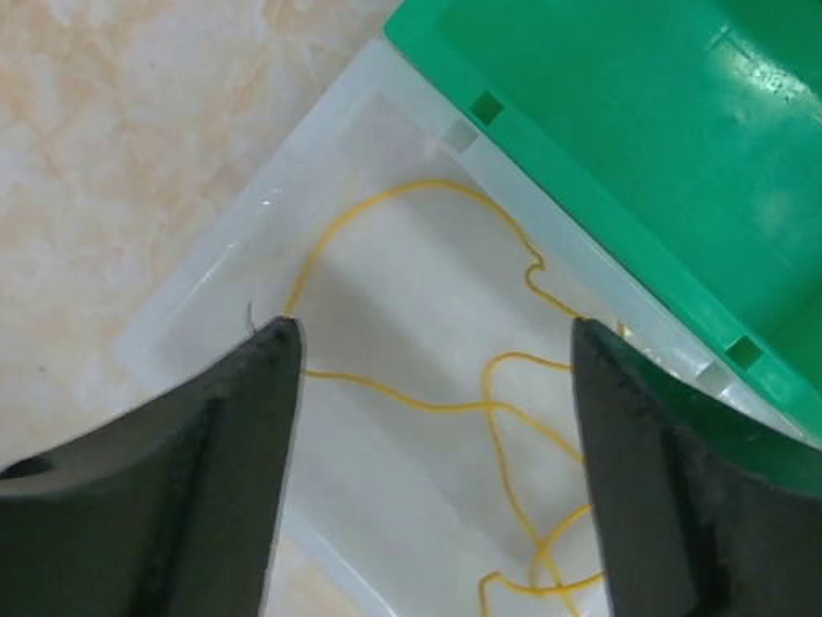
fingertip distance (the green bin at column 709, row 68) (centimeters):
15.6
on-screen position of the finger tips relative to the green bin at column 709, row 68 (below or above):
below
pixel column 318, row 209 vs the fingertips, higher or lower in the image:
higher
